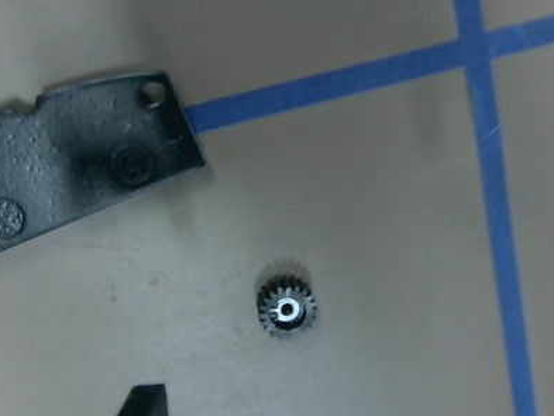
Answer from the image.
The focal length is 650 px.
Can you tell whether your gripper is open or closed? No, too little of the gripper is in view to tell whether it is open or closed.
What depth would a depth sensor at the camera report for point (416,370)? 10.9 inches
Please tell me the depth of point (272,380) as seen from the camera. 10.6 inches
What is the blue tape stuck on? The plain, greyish-beige surface
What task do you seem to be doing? I seem to be positioned over a small metal gear, perhaps to pick it up.
